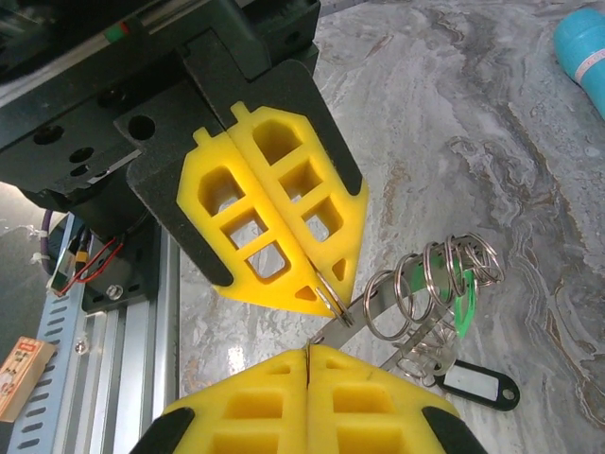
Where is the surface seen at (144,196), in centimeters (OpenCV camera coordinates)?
(-3.7, -0.7, 8.6)

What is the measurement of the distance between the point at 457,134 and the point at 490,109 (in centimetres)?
4.4

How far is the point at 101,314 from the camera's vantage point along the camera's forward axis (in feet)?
1.07

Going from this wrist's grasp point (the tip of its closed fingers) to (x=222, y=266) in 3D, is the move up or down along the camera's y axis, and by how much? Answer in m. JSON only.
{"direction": "up", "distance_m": 0.026}

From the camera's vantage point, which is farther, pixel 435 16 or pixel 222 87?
pixel 435 16

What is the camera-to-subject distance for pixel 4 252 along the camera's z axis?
408 mm

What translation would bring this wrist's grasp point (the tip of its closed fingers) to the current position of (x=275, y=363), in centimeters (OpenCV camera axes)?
(-0.7, -0.5, -1.1)

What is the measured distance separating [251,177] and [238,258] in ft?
0.07

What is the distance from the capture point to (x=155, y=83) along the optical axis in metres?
0.09

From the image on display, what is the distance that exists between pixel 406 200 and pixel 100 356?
286mm

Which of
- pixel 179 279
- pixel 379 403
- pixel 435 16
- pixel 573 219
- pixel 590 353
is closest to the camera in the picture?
pixel 379 403

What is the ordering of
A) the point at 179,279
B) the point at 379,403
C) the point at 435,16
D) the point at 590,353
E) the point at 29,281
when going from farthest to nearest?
the point at 435,16
the point at 29,281
the point at 179,279
the point at 590,353
the point at 379,403

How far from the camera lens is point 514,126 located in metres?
0.33

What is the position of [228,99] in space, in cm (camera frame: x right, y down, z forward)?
(-1.8, -3.0, 8.8)

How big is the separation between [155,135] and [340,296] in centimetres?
6.5

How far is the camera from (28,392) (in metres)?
0.29

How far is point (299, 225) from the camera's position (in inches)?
3.88

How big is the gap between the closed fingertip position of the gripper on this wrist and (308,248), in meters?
0.03

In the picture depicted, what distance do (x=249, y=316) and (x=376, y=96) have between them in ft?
0.88

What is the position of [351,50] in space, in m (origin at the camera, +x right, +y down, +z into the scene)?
(0.059, -0.220, 0.457)

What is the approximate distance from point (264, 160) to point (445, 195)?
9.91 inches

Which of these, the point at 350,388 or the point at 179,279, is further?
the point at 179,279

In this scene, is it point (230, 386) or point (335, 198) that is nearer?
point (230, 386)

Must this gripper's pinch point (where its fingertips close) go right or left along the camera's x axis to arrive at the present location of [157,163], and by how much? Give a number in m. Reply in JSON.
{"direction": "left", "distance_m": 0.035}

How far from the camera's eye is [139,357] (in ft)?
0.97

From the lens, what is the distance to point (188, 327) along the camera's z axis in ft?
0.98

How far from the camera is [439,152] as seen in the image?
33.5 centimetres
